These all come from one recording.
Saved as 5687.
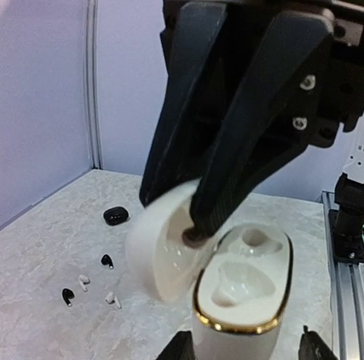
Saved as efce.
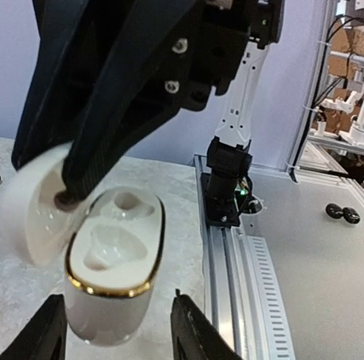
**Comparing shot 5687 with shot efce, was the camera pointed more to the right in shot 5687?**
no

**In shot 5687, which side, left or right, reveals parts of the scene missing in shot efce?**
left

